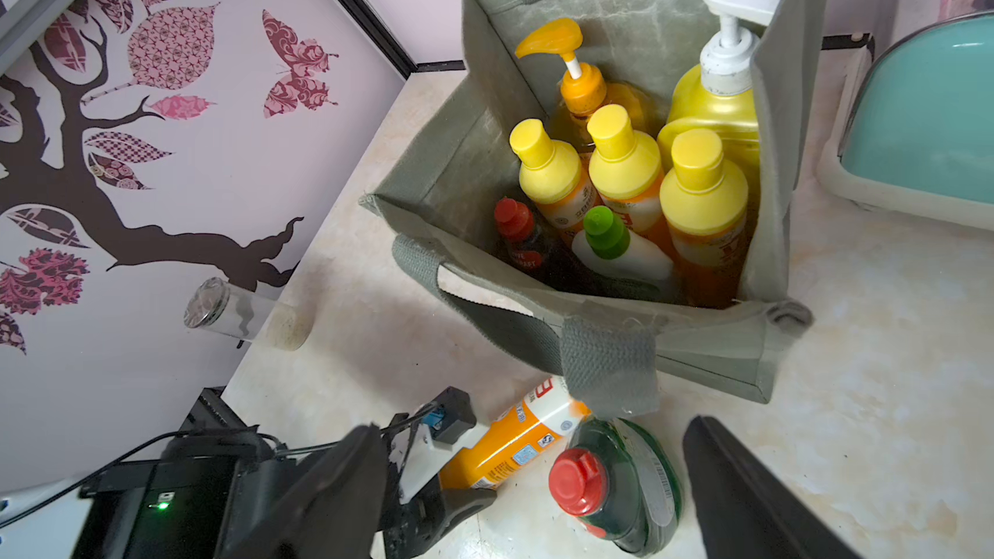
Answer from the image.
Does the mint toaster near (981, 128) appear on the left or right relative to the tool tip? right
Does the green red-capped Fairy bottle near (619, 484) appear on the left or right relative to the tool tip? right
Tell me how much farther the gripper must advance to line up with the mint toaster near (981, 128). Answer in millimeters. 215
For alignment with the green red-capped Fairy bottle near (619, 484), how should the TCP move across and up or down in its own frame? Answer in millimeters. right 51, down 155
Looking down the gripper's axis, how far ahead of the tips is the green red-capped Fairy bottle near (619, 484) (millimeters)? 86
